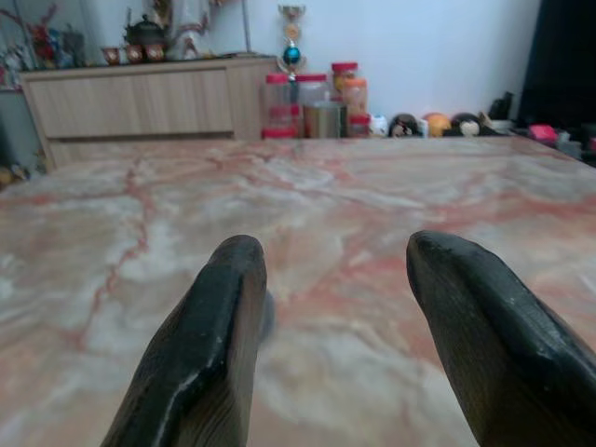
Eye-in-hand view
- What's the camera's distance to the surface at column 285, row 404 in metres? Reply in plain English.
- In camera coordinates, the surface at column 285, row 404 has a depth of 0.20 metres.
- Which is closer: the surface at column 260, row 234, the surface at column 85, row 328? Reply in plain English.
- In the depth comparison of the surface at column 260, row 234 and the surface at column 85, row 328, the closer one is the surface at column 85, row 328.
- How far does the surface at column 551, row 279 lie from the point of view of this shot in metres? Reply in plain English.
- The camera sees the surface at column 551, row 279 at a depth of 0.29 metres.
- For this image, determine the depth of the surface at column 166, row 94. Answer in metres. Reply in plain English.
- The surface at column 166, row 94 lies at roughly 0.95 metres from the camera.
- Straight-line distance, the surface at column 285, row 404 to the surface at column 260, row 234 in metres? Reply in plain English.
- Measured point to point, the surface at column 285, row 404 and the surface at column 260, row 234 are 0.21 metres apart.
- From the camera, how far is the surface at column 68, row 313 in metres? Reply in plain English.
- Looking through the camera, the surface at column 68, row 313 is about 0.28 metres away.
